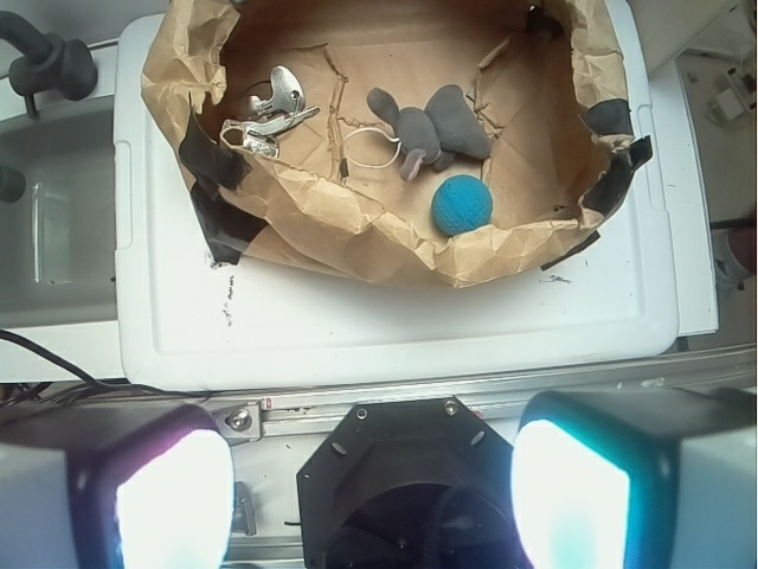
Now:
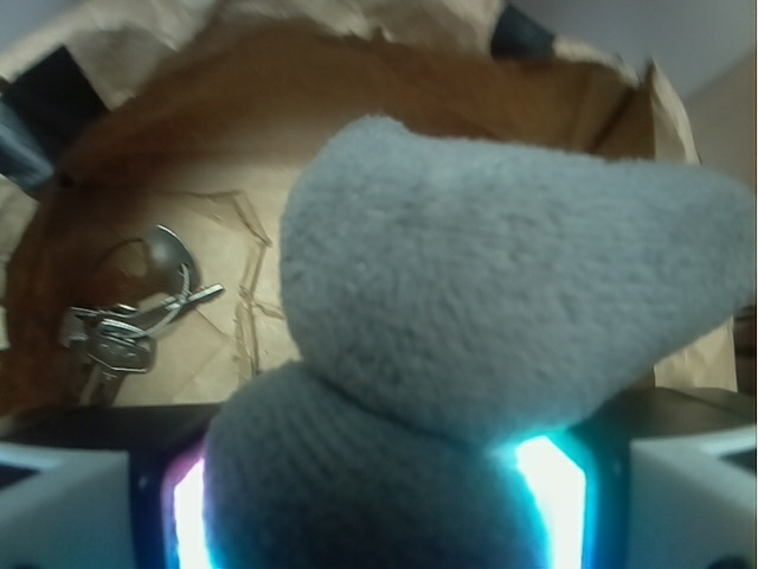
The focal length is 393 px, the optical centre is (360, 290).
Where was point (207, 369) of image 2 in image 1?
[312, 157]
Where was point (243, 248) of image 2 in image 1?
[330, 82]
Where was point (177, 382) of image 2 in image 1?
[294, 164]
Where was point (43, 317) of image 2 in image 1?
[210, 127]
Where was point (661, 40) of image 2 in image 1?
out of view
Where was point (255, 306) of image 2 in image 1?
[340, 119]
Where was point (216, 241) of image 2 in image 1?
[312, 79]
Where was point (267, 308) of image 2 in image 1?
[347, 120]
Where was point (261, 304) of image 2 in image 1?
[343, 117]
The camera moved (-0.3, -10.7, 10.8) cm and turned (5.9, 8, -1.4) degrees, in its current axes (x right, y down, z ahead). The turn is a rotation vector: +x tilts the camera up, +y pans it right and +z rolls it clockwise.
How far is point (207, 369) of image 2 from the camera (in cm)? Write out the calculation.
Match in image 1: (312, 157)
Lens distortion: small
Corrected for the turn = (312, 157) rotated by (-5.9, -8, 1.4) degrees = (260, 196)
Shift in y = 196 - 369 = -173 px
Pixels from centre = 196 - 290 = -94 px
Depth = (focal length * move down - pixels from centre * move ahead) / shift = (393 * (-10.7) - (-94) * 10.8) / (-173) = (-4205.1 - (-1015.2)) / (-173) = -3189.9 / (-173) = 18.4 cm
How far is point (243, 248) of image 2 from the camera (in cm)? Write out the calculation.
Match in image 1: (330, 82)
Lens distortion: small
Corrected for the turn = (330, 82) rotated by (-5.9, -8, 1.4) degrees = (281, 127)
Shift in y = 127 - 248 = -121 px
Pixels from centre = 127 - 290 = -163 px
Depth = (focal length * move down - pixels from centre * move ahead) / shift = (393 * (-10.7) - (-163) * 10.8) / (-121) = (-4205.1 - (-1760.4)) / (-121) = -2444.7 / (-121) = 20.2 cm
